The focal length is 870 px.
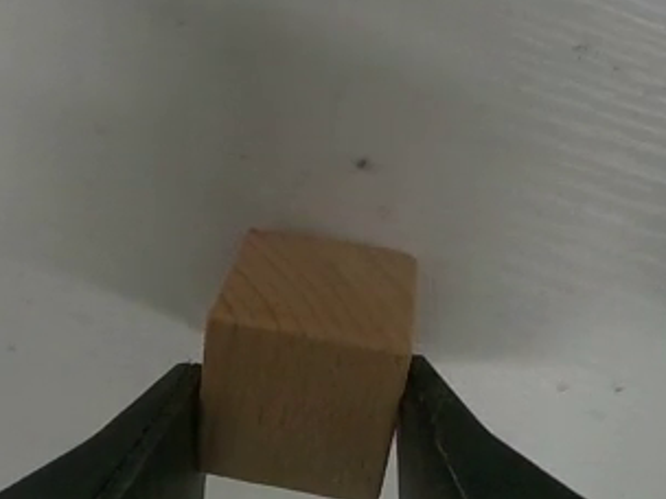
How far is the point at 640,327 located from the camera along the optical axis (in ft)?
0.48

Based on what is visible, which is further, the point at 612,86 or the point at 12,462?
the point at 12,462

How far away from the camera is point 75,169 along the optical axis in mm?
151

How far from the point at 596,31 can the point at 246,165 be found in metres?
0.06

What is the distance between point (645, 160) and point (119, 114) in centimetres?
8.5

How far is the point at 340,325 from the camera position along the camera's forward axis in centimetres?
12.7

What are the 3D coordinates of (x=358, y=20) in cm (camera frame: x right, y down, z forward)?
(0.4, -3.4, 13.1)

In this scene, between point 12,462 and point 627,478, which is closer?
point 627,478

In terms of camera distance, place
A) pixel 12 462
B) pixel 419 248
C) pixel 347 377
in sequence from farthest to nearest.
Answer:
pixel 12 462 > pixel 419 248 > pixel 347 377

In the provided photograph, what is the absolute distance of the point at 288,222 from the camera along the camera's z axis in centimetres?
14.9

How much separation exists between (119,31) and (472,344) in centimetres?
7.9

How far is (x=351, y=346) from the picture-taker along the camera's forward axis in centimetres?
12.4

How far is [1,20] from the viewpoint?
14.1cm

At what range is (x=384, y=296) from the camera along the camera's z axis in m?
0.14

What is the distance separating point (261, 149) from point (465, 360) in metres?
0.05

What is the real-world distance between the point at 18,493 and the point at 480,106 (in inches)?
3.36

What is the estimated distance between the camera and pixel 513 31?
0.13m

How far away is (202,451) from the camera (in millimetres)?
130

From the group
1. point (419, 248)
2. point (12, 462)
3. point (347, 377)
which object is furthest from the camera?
point (12, 462)

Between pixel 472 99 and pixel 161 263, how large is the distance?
6.3cm

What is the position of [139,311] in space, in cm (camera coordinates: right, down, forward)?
(-3.6, 1.2, 16.3)

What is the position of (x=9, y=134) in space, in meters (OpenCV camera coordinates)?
(-0.056, -0.020, 0.150)
